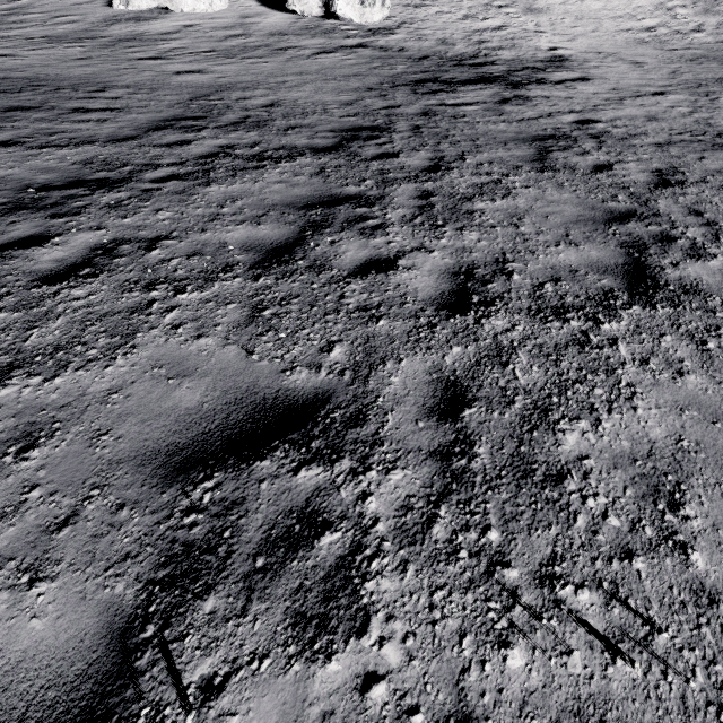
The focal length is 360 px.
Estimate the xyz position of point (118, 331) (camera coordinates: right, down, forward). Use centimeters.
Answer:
(-214, -26, 318)

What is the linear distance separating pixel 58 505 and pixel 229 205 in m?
4.34

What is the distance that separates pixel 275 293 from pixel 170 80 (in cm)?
1209

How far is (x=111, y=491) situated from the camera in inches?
85.7

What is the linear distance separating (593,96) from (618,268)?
11.3 metres

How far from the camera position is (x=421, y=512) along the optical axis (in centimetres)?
214

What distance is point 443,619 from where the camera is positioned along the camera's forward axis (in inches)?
70.1

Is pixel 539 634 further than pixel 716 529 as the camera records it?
No

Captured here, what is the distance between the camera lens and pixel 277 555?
1.96 meters

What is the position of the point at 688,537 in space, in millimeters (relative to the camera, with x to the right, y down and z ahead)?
(1898, 1019, 2098)

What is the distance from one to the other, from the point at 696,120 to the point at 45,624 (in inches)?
604

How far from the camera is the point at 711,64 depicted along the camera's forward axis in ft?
55.5

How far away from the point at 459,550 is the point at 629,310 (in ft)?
10.3

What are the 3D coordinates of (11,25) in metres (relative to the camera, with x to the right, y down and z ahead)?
(-16.49, -15.85, 17.05)

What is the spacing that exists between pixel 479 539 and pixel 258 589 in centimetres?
122

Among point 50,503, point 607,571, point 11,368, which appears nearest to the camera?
point 607,571

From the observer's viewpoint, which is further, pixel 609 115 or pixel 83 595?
pixel 609 115

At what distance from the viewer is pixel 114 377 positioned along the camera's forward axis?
280 centimetres

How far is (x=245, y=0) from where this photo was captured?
21.1m

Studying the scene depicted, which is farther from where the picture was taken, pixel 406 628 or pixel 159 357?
pixel 159 357

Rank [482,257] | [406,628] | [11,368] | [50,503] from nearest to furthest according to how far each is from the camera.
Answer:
[406,628] → [50,503] → [11,368] → [482,257]

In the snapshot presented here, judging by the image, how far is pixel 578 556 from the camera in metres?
2.00

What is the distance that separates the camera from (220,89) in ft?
34.8
